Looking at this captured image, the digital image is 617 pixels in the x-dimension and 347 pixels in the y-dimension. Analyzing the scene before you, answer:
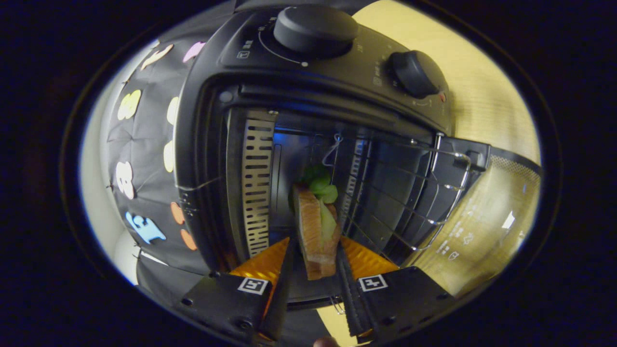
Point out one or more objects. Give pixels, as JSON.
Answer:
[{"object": "pale wooden tabletop", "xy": [487, 91]}, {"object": "black toaster oven", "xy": [207, 120]}, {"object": "wire rack", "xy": [414, 193]}, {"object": "sandwich", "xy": [315, 231]}]

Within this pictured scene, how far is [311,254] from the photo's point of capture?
10.4 centimetres

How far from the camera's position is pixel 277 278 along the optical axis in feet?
0.231

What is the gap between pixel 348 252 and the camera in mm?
104

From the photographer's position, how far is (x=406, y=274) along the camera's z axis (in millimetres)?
55

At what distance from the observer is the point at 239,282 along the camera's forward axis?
5.3 cm
